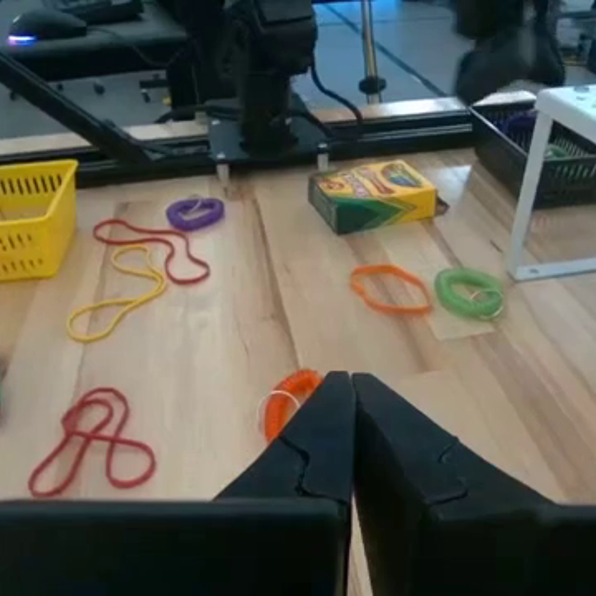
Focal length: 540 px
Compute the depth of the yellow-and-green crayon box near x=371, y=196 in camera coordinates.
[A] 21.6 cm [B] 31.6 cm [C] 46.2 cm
[C] 46.2 cm
